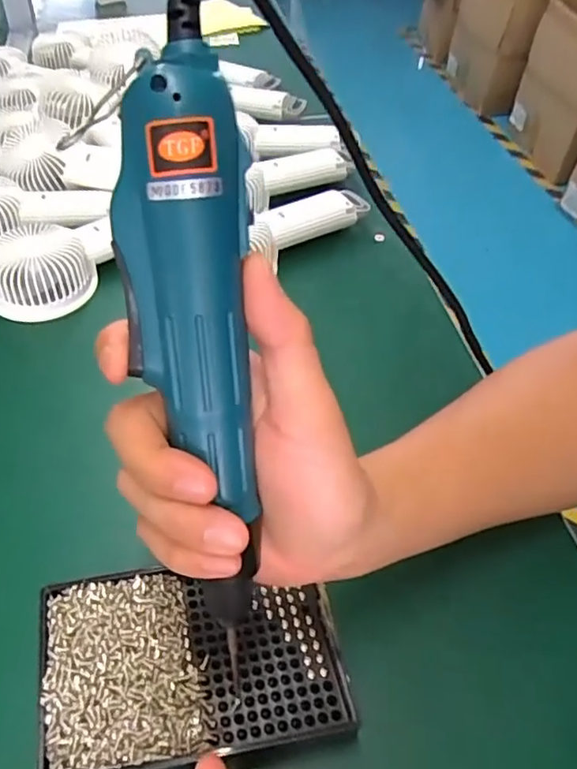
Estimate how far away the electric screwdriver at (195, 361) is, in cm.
21.7
